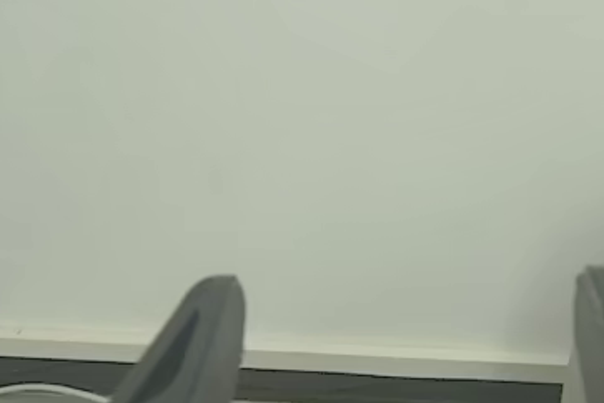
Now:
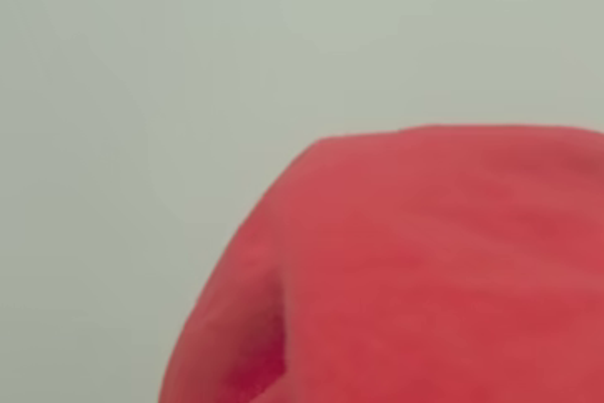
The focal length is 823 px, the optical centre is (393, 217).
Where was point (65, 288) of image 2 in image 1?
out of view
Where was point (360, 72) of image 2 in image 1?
out of view
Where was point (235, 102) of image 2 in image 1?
out of view
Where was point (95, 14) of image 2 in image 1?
out of view
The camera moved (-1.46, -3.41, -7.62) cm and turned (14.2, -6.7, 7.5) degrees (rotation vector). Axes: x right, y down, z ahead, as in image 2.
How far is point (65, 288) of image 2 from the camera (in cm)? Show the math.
Same point in image 1: out of view, so can't triangulate
Estimated depth: about 77.1 cm
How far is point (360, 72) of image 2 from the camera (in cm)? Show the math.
Same point in image 1: out of view, so can't triangulate
Estimated depth: about 66.5 cm
